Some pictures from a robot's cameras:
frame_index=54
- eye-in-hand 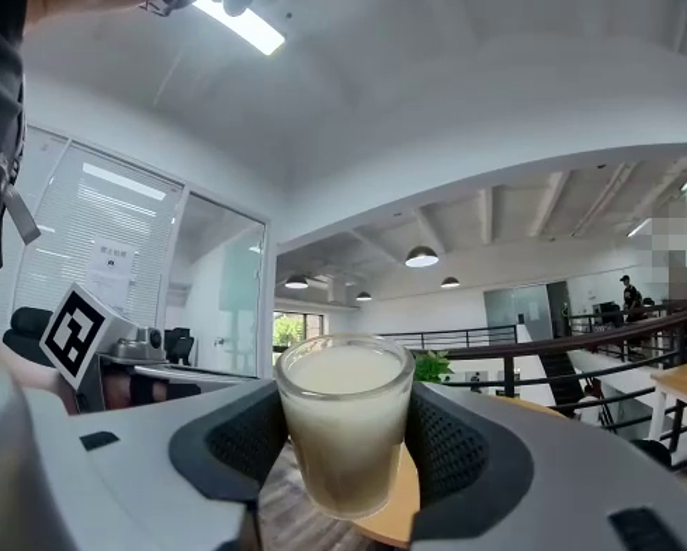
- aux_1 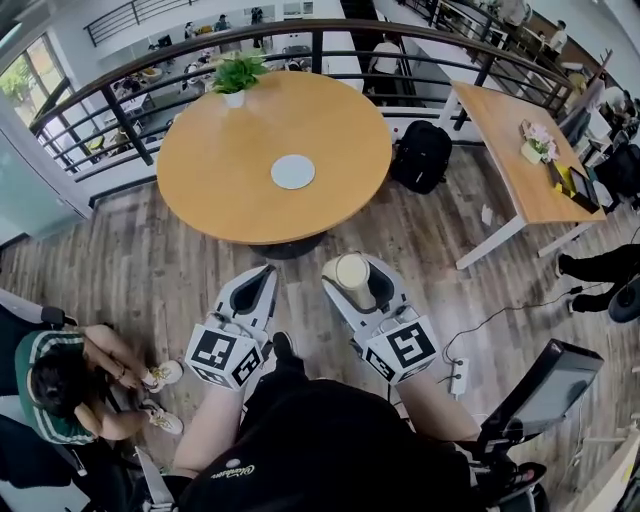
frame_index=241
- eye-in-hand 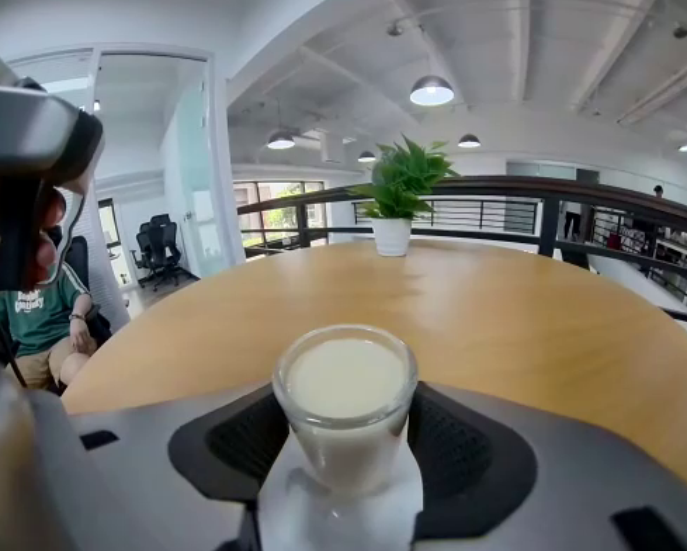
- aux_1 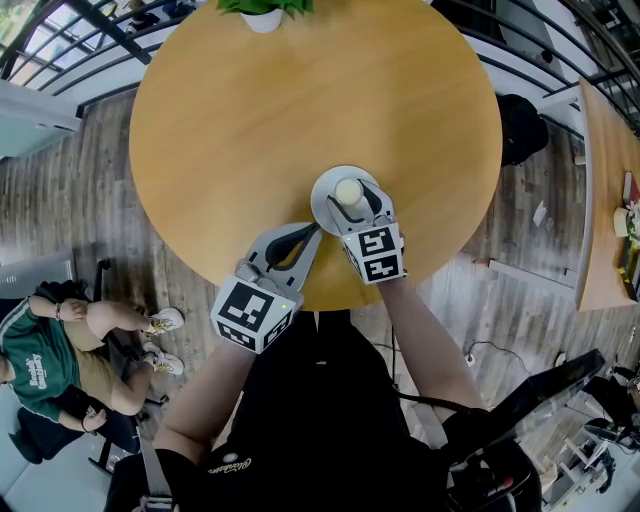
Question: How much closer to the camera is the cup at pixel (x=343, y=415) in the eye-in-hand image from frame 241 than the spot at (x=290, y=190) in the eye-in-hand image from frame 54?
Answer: 2.6 meters

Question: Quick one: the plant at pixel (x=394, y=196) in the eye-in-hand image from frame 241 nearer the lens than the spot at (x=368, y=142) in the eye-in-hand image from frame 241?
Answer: yes

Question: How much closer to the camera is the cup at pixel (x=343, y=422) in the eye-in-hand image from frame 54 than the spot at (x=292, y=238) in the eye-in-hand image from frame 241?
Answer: 6.3 meters

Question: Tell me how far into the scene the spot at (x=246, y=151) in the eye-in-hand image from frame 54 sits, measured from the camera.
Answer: 2.2 meters

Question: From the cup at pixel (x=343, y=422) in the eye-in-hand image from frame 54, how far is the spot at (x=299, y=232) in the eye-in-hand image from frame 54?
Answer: 2.3 meters

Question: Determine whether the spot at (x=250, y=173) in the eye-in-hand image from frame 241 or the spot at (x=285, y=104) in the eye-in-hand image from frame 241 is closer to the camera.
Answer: the spot at (x=285, y=104) in the eye-in-hand image from frame 241

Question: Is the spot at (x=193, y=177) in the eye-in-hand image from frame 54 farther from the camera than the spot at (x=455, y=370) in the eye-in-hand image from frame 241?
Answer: yes

